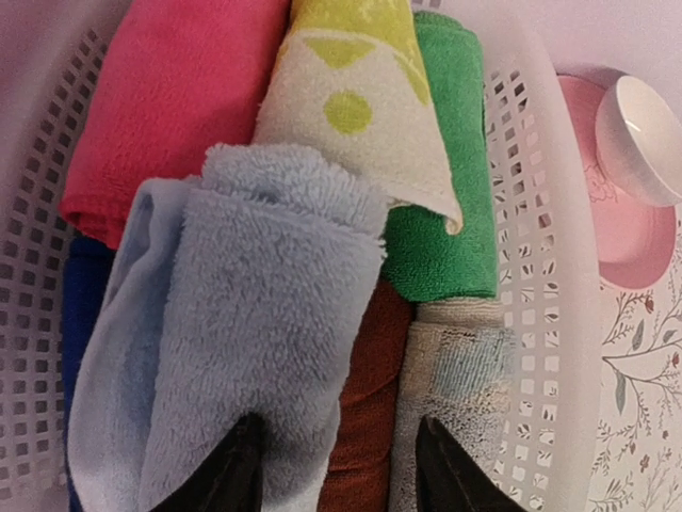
- How far off is the pale blue towel near (256, 352) from the spot at pixel (549, 33) in inches?
- 11.5 in
- Tell me the distance from the camera to the crowded basket near (544, 266). In inches, please.
- 5.5 in
- Camera-to-pale blue towel near (256, 352) range in inches?
- 3.3 in
- Checking: how far is the spot at pixel (571, 302) from my camera right now in inches?
- 4.9 in
- From the camera, how far is the spot at pixel (200, 230) in inches?
- 3.3 in
- Camera distance of the spot at pixel (126, 463) in inches?
- 3.6 in
- Estimate depth: the spot at pixel (330, 56). In inches, please.
- 4.3 in
